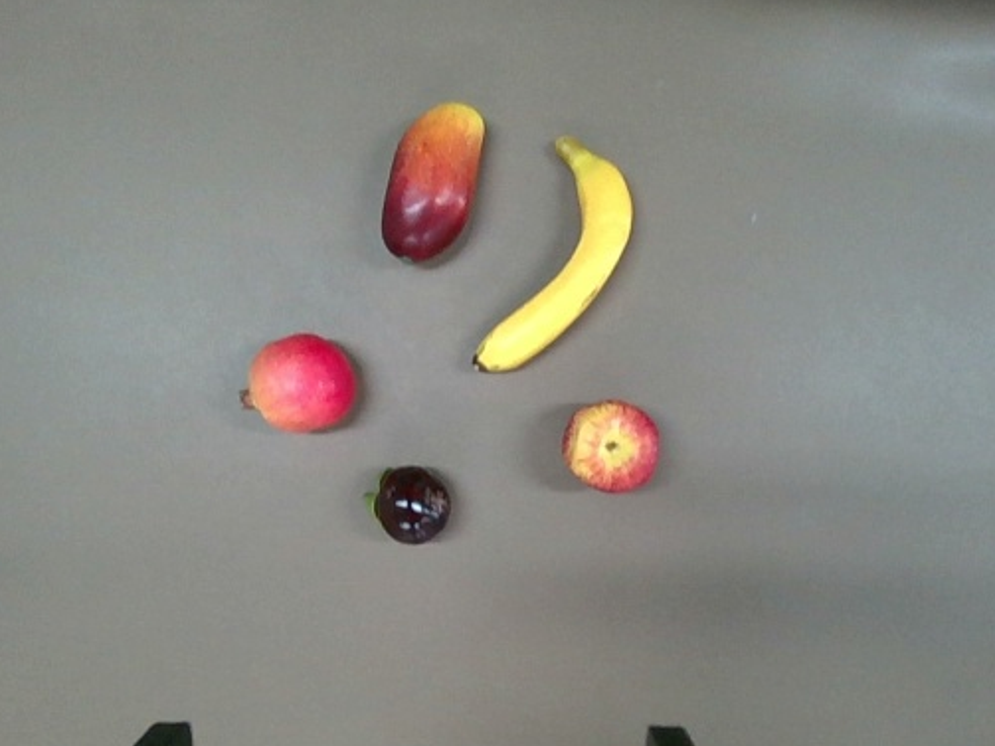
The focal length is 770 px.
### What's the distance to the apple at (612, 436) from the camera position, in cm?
~56.3 cm.

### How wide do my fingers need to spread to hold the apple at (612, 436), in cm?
~7.0 cm.

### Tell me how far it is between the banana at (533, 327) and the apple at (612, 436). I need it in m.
~0.103 m.

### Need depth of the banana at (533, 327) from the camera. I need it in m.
~0.583 m.

